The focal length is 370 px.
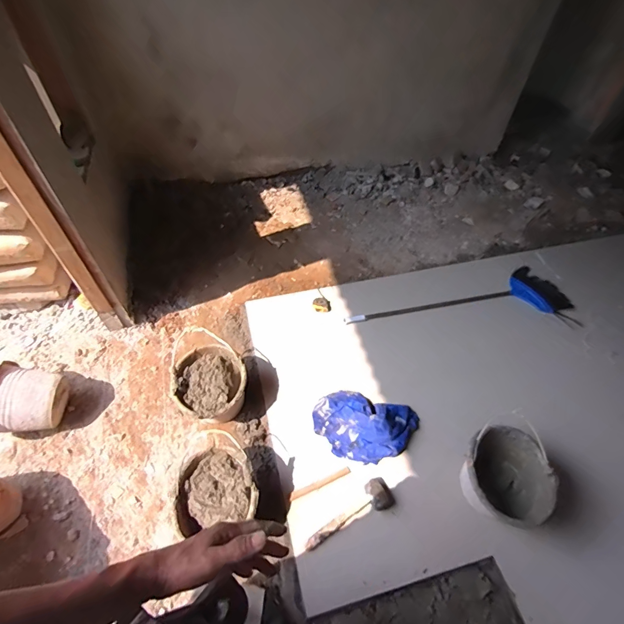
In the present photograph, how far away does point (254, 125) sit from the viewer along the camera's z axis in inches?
83.90

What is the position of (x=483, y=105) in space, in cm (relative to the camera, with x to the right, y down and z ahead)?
(107.1, -128.9, 232.8)

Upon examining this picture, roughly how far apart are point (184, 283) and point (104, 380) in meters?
0.610

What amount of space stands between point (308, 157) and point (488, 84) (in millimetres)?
1155

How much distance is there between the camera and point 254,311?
176.9 cm

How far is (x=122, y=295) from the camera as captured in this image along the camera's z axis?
1613 millimetres

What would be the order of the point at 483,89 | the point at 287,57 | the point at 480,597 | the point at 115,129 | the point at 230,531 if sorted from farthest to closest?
the point at 483,89 → the point at 287,57 → the point at 115,129 → the point at 480,597 → the point at 230,531

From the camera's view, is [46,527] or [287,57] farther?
[287,57]

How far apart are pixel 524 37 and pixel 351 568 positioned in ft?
8.953

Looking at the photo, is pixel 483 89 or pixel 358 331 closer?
pixel 358 331

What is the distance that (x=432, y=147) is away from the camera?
96.99 inches

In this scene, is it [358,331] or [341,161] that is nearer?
[358,331]

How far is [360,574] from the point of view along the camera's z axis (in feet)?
3.735

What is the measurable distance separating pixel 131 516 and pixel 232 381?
0.537 meters

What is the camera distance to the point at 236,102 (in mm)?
2040

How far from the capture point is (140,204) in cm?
199.8

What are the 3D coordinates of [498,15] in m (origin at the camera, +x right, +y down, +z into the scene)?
(0.975, -1.549, 1.949)

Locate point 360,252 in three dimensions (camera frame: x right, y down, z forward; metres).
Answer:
(0.266, -0.324, 2.038)

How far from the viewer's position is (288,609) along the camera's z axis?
1.076 meters

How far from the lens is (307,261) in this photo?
202.9cm

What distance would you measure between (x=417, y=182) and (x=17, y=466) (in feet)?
8.168

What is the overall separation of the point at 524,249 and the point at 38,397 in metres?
2.423

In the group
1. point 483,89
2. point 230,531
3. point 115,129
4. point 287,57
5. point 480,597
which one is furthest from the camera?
point 483,89
